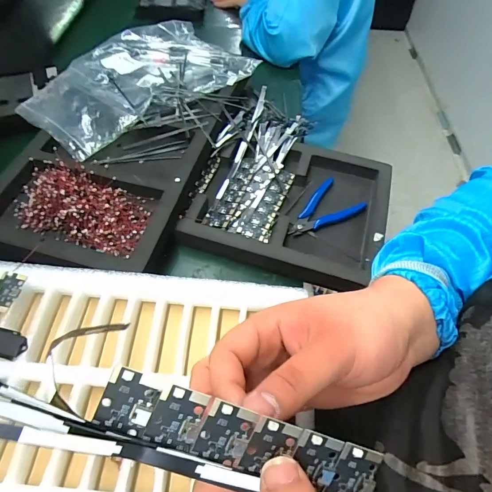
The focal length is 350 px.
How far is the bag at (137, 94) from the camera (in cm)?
55.9
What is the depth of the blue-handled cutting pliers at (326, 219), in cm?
46.4
